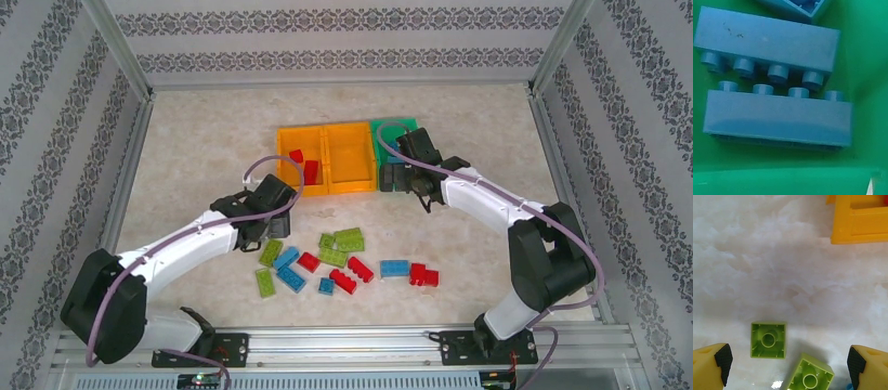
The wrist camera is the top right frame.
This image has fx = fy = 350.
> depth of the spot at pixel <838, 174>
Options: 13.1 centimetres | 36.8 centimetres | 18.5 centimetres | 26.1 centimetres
13.1 centimetres
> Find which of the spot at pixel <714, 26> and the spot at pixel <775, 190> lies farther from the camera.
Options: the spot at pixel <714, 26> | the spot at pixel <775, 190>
the spot at pixel <714, 26>
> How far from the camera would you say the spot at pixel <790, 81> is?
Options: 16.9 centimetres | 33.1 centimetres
16.9 centimetres
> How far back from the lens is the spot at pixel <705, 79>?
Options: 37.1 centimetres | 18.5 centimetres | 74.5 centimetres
18.5 centimetres
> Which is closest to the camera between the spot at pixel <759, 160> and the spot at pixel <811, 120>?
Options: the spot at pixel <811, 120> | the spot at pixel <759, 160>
the spot at pixel <811, 120>
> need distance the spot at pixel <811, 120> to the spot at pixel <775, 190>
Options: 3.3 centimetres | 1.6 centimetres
3.3 centimetres
